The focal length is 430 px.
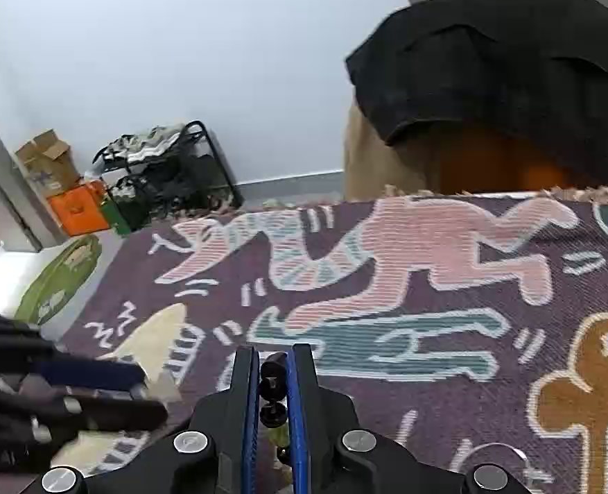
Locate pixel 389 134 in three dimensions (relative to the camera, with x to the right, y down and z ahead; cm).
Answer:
(11.3, -14.6, 54.1)

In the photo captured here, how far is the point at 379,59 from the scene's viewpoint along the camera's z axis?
1.847 ft

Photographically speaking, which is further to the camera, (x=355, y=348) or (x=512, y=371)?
(x=355, y=348)

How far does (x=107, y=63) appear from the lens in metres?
1.791

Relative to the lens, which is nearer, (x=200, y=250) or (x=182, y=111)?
(x=200, y=250)

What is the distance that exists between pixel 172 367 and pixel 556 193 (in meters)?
0.429

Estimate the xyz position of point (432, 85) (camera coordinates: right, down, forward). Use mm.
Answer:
(170, -209, 514)

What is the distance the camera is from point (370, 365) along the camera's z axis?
31.6 cm

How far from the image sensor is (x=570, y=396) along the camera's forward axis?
237 mm

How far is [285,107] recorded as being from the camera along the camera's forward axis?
5.748ft

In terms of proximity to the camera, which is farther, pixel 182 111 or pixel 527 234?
pixel 182 111

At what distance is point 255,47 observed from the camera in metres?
1.587

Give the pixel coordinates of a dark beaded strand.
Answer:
[274,391]

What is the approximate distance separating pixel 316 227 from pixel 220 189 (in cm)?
166.9

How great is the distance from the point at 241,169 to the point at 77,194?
3.592 feet

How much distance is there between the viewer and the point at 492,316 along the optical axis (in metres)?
0.313

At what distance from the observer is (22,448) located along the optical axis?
4.41 inches

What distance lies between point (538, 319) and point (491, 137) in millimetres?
385
